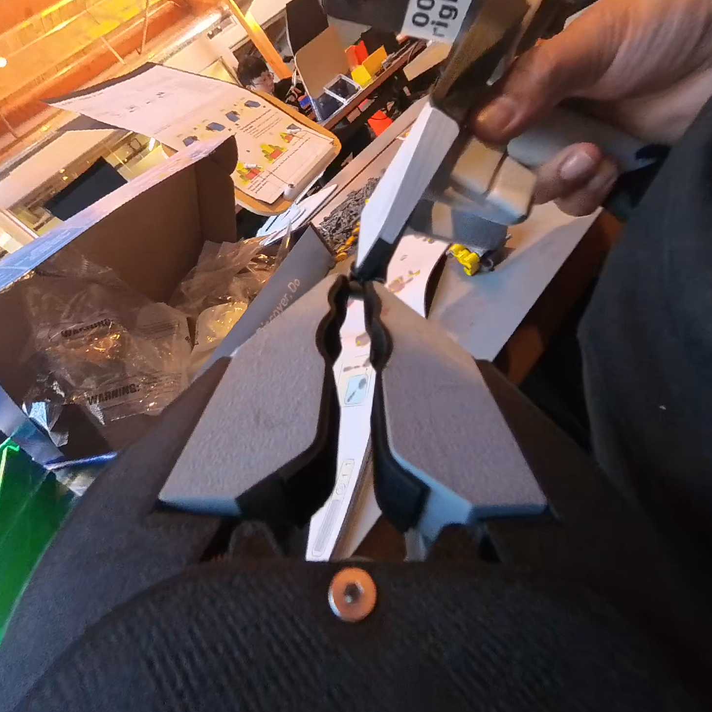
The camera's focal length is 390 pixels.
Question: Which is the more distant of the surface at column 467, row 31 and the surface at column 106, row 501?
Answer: The surface at column 467, row 31.

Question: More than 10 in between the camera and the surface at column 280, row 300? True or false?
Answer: True.

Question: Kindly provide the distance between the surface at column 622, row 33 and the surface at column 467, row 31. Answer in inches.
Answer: ~2.3 in.

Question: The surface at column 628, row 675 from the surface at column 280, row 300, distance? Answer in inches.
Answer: ~15.3 in.

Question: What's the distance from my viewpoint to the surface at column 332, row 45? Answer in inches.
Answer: ~76.7 in.

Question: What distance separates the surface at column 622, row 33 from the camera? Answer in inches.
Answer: ~5.3 in.

